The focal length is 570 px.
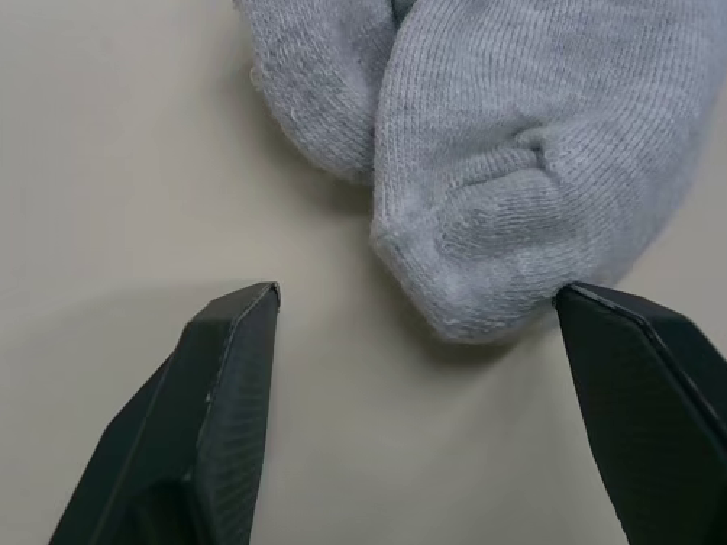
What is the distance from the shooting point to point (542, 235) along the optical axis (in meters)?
0.091

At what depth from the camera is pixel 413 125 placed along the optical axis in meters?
0.091

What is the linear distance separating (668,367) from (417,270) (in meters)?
0.037

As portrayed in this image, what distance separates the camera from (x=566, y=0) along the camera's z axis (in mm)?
102

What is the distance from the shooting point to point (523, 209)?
0.089 meters

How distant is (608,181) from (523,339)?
32 mm

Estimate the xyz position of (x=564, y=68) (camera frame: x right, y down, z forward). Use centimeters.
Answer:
(3.6, -3.7, 10.1)

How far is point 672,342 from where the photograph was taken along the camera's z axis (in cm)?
6.9

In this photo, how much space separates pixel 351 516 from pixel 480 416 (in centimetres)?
2.8

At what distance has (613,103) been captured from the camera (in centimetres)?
9.8

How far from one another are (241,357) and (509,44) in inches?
2.81

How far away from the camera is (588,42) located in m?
0.102

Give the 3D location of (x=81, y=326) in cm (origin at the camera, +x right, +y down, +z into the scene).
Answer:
(-4.8, 0.9, 9.7)

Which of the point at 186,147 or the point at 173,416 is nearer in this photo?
the point at 173,416

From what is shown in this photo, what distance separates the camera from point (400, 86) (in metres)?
0.093

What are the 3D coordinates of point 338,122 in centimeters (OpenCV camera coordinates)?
(-0.4, -2.5, 9.6)

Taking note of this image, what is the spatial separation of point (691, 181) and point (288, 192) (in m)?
0.082

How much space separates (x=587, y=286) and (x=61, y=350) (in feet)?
0.284

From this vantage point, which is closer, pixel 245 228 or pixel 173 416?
pixel 173 416

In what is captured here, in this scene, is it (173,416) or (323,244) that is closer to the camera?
(173,416)

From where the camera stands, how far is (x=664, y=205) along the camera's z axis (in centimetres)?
10.3
